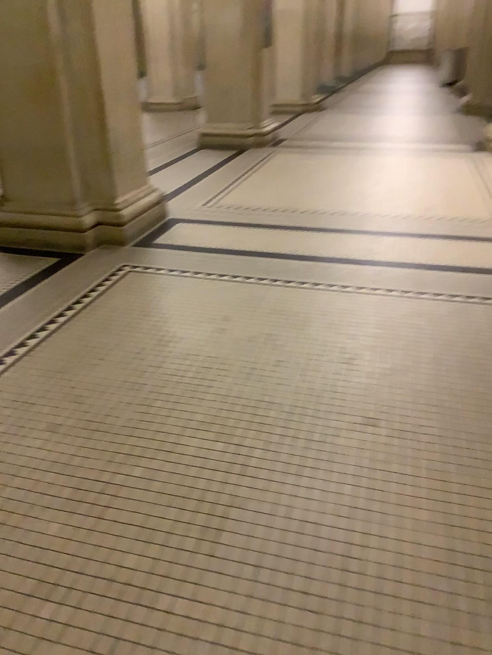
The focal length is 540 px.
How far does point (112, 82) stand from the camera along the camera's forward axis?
3.37m

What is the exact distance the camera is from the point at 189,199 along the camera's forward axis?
4.52m

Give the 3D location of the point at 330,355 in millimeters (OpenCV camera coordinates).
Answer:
(362, 149, 2293)

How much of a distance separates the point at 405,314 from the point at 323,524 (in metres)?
1.38

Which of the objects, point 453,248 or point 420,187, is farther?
point 420,187

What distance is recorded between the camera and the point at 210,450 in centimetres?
179

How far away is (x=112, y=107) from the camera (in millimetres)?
3426

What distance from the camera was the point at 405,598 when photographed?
4.23 feet

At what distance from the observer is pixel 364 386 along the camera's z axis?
208 centimetres

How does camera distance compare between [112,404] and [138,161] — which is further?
[138,161]

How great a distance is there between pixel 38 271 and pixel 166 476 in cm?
206

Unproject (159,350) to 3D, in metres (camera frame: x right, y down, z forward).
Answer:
(-0.38, 0.13, 2.38)

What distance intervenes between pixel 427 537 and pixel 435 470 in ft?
0.88

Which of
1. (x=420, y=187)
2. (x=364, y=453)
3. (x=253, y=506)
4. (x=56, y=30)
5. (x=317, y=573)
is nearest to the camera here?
(x=317, y=573)

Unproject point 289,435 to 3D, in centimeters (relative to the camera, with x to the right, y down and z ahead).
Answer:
(15, 39, 184)

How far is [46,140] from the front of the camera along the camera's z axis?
348 centimetres

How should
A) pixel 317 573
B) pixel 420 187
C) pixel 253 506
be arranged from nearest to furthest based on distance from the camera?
pixel 317 573, pixel 253 506, pixel 420 187

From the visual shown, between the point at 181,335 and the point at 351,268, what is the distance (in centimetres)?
119

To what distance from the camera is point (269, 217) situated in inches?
161

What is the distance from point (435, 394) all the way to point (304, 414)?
51cm

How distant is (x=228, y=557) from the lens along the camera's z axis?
1406 millimetres

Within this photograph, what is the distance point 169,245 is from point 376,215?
1590 millimetres

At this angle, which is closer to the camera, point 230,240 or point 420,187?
point 230,240
